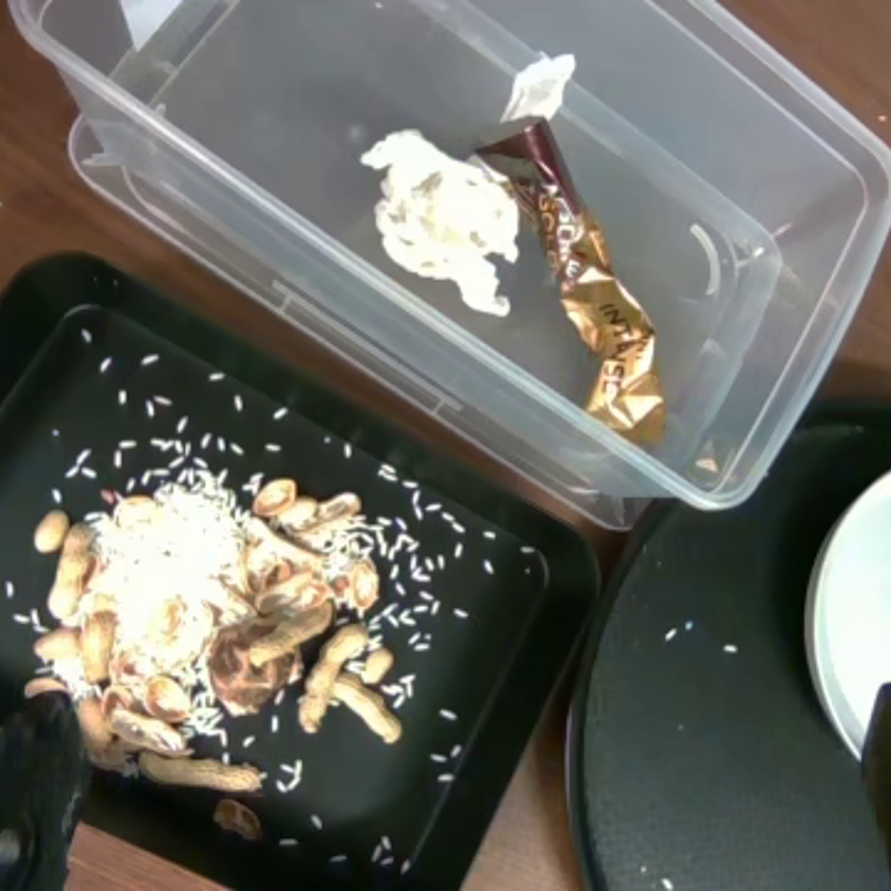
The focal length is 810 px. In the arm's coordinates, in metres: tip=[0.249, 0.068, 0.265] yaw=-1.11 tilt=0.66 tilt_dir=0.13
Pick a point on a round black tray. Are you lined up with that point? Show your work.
Round black tray: pixel (714, 770)
Spot straight below the gripper: (326, 618)
Error right in the picture ~ 0.193 m
Error up in the picture ~ -0.075 m
Picture right, in the arm's axes = (cos(yaw), sin(yaw)) = (cos(-1.11), sin(-1.11)) = (0.445, -0.896)
Picture up, in the arm's axes = (-sin(yaw), cos(yaw)) = (0.896, 0.445)
Move = error right * picture right + error up * picture up = 0.193 * (0.445, -0.896) + (-0.075) * (0.896, 0.445) = (0.019, -0.206) m
Target = tip + move = (0.249, 0.068) + (0.019, -0.206) = (0.268, -0.138) m
Distance to move = sqrt(0.019**2 + (-0.206)**2) = 0.207 m
Lined up (within 0.02 m)? 0.207 >= 0.02, so no
